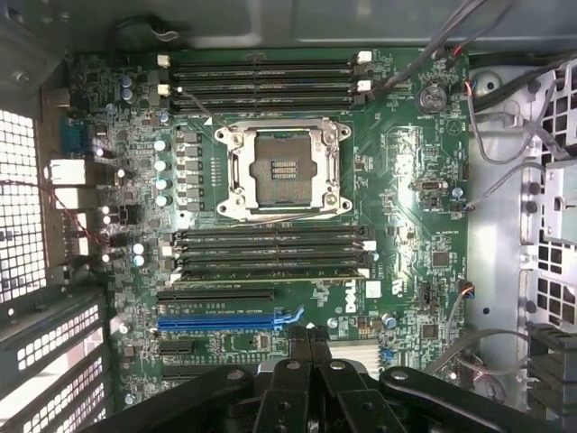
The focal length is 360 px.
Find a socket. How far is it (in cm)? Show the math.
Pixel: (283, 171)
Opposite edges: (228, 172), (339, 168)
Size in pixels = √((339 − 228)² + (172 − 168)²) = 111 px
Physical size ≈ 8.4 cm
Depth = focal length × physical size ÷ size in pixels = 360 × 8.4 ÷ 111 = 27.2 cm
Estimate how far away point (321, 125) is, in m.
0.27
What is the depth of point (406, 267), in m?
0.28
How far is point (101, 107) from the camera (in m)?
0.27
